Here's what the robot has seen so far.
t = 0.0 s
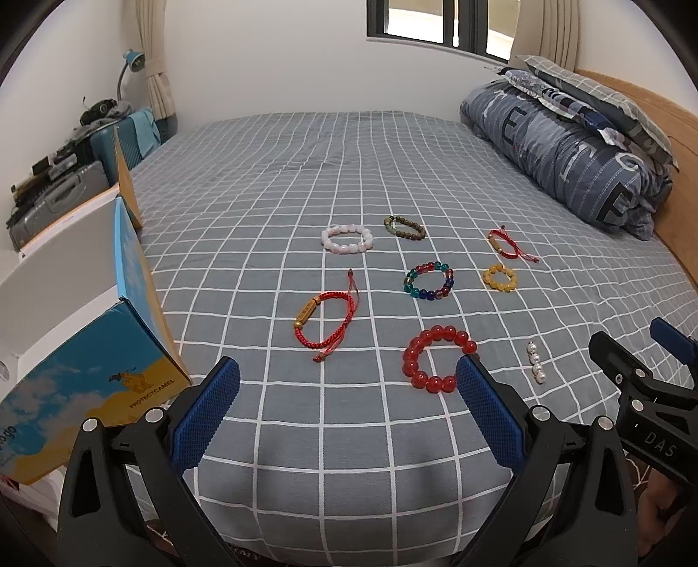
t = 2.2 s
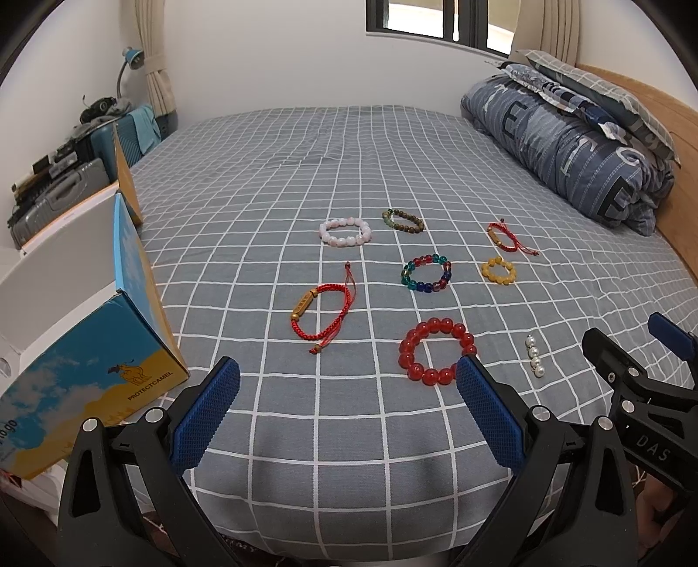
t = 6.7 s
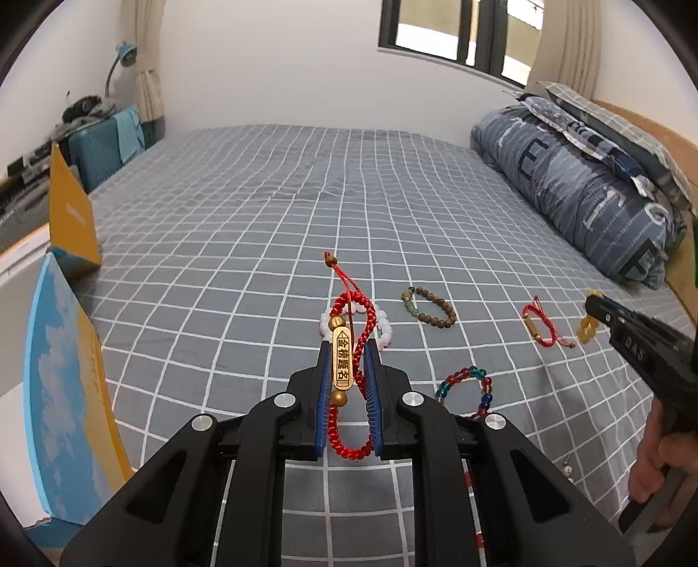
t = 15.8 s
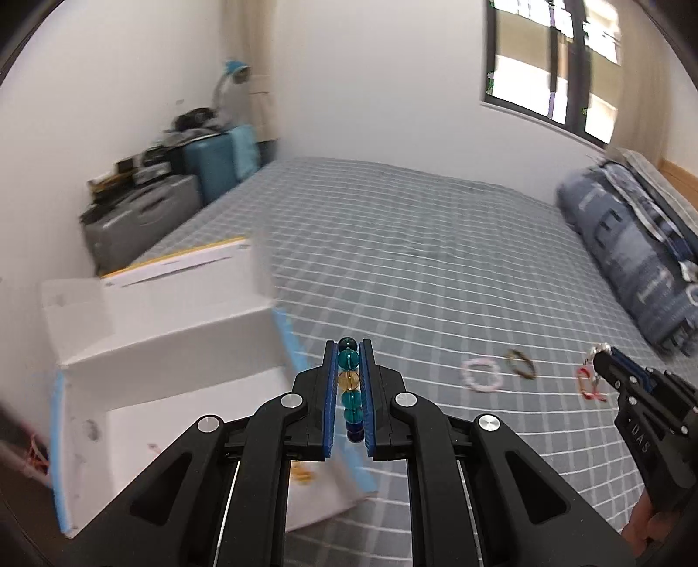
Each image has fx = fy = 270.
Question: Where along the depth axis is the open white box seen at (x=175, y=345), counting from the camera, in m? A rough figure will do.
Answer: Approx. 0.27 m

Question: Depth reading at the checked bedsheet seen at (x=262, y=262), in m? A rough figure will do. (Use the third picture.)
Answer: Approx. 0.35 m

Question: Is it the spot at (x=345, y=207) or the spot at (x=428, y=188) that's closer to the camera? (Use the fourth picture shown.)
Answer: The spot at (x=345, y=207)

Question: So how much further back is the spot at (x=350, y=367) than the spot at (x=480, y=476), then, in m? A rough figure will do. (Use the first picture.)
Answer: Approx. 0.08 m

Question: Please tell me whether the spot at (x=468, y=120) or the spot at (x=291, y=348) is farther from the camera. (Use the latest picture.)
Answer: The spot at (x=468, y=120)

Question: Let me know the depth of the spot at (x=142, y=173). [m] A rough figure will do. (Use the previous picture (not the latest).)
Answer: Approx. 0.63 m

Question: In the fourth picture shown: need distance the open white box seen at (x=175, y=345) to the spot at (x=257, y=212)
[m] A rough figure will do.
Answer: Approx. 0.65 m

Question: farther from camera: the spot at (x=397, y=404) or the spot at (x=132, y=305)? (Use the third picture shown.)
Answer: The spot at (x=132, y=305)

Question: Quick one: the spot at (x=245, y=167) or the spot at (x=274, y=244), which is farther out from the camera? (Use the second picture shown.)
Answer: The spot at (x=245, y=167)

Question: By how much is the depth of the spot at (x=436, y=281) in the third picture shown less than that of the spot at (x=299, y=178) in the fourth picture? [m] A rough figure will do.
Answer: 0.69 m

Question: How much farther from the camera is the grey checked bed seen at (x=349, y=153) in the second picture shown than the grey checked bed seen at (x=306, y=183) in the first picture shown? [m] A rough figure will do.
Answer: 0.14 m

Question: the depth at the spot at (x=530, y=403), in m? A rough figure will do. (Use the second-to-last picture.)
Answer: Approx. 0.21 m

